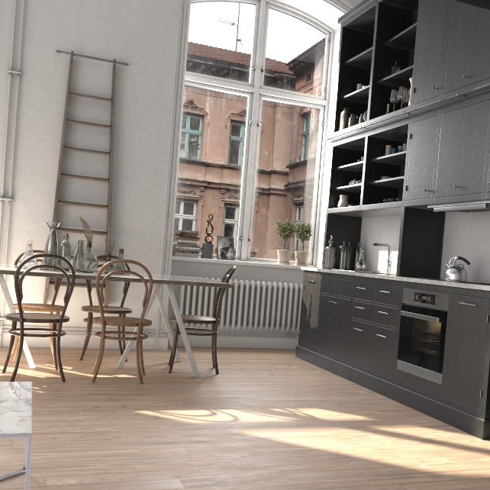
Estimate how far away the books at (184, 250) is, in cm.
724.7
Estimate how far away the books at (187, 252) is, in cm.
724.8
